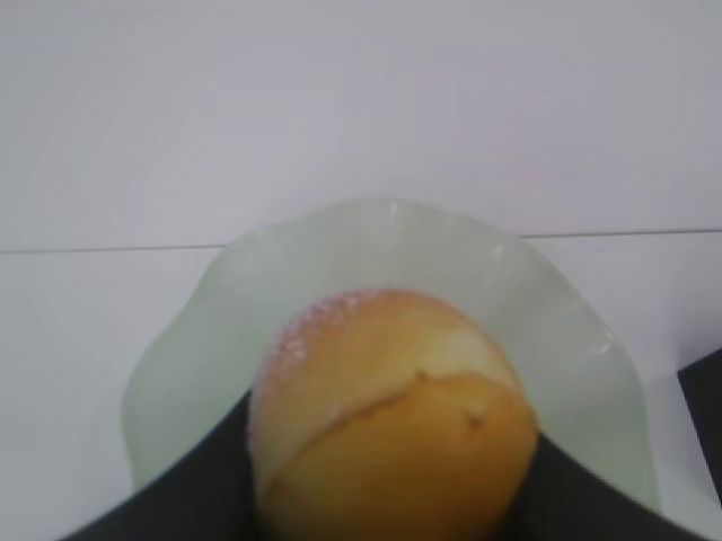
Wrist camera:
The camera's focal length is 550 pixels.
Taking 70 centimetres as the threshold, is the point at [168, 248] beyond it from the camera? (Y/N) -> N
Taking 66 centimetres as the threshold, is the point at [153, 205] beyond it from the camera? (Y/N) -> N
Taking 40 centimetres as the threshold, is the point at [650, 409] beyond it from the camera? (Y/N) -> N
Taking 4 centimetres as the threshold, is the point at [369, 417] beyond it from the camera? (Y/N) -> Y
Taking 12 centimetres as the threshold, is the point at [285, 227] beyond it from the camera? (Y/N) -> Y
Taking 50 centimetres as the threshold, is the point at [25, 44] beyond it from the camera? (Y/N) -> N
